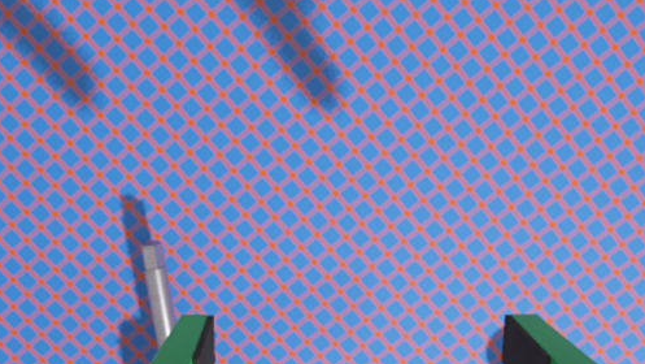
<question>Looking at this photo, what's the depth of the point at <267, 77>, in inches? Roughly is fine. Tell me briefly.</question>
<answer>About 8 inches from the camera.</answer>
<question>How far is the point at <461, 354> located from the screwdriver @ <158, 291>, in inches? Roughly is fine. Answer in a sentence.</question>
<answer>They're about 5 inches apart.</answer>
<question>The point at <506, 53> is how far from the camera, in inches? Roughly is fine. Answer in a sentence.</question>
<answer>That's 8 inches.</answer>
<question>How far off is the point at <55, 40> from the point at <267, 77>, in inches? Roughly is fine. Answer in a sentence.</question>
<answer>They're about 3 inches apart.</answer>
<question>Checking: how far is the screwdriver @ <158, 291> from my camera right now, in inches? Roughly is fine. Tell me briefly.</question>
<answer>Approximately 8 inches.</answer>
<question>Which is at less depth: the point at <260, 61> or the point at <461, 354>? Answer in a sentence.</question>
<answer>The point at <260, 61> is nearer.</answer>
<question>Find the depth of the point at <595, 263>. Report lengths in inches. Roughly is fine. Tell me briefly.</question>
<answer>9 inches from the camera.</answer>
<question>Guess how far the point at <55, 40> is from the lens. Report lengths in inches. Roughly is fine. Tell me briefly.</question>
<answer>Looks like 7 inches.</answer>
